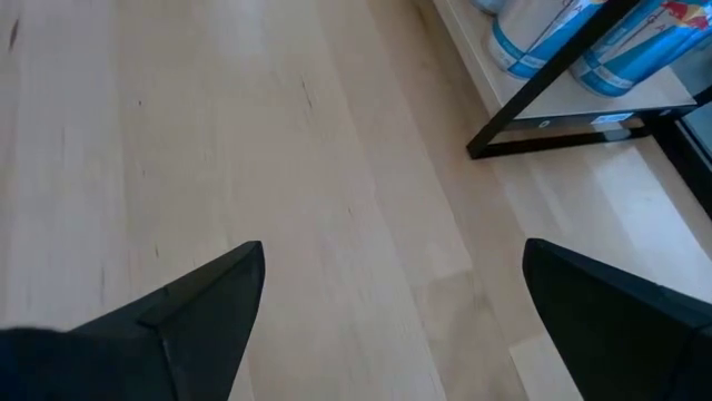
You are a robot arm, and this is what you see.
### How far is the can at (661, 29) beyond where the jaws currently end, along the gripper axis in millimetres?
~137 millimeters

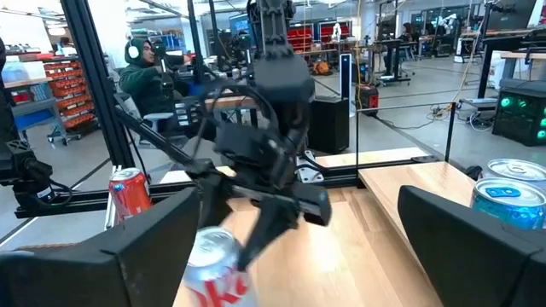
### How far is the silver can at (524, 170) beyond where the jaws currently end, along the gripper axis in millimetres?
~181 millimeters

